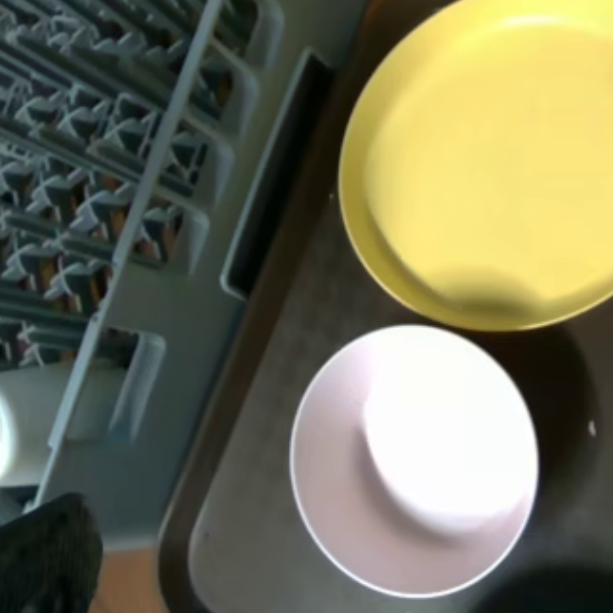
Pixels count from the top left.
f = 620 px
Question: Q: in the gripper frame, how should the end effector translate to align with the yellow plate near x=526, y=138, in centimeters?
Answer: Right by 6.7 centimeters, then up by 2.6 centimeters

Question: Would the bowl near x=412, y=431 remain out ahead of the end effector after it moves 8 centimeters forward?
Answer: Yes

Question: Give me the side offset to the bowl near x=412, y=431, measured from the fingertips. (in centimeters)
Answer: Right by 0.7 centimeters

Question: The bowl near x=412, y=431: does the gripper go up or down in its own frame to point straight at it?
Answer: Down

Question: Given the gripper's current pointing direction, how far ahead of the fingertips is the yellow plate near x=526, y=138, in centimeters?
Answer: About 26.5 centimeters

